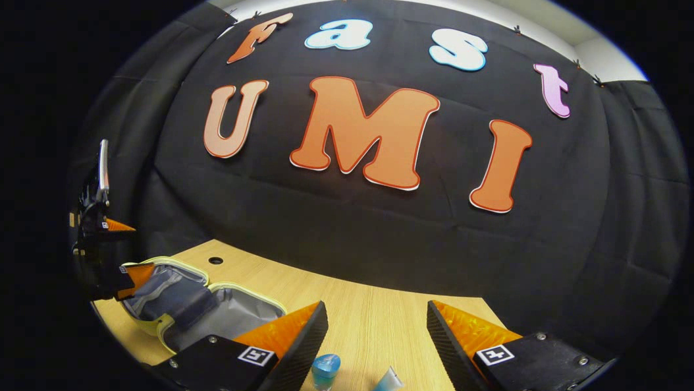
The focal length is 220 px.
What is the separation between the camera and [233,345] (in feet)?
0.214

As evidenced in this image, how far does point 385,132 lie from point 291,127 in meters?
0.266

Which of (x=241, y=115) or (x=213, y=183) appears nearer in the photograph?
(x=241, y=115)

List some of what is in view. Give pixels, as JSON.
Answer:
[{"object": "blue-capped bottle", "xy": [325, 371]}, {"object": "small tube", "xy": [386, 384]}]

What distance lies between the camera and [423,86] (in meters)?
0.487

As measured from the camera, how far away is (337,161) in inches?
21.90

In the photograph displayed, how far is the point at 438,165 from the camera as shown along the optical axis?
51.0 centimetres

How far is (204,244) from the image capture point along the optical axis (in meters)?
0.674

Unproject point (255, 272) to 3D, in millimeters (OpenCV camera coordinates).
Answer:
(-301, 269, 596)

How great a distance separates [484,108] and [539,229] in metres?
0.473

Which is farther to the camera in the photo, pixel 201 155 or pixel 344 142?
pixel 201 155

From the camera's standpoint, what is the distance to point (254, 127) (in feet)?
1.950

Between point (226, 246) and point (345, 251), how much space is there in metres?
0.481

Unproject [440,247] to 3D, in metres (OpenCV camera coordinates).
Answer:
(0.267, 0.168, 0.549)

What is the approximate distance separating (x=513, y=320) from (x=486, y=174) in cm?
73.0

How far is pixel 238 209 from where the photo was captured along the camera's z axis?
0.655 metres

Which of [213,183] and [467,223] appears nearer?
[467,223]

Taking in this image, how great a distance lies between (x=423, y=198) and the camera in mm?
532
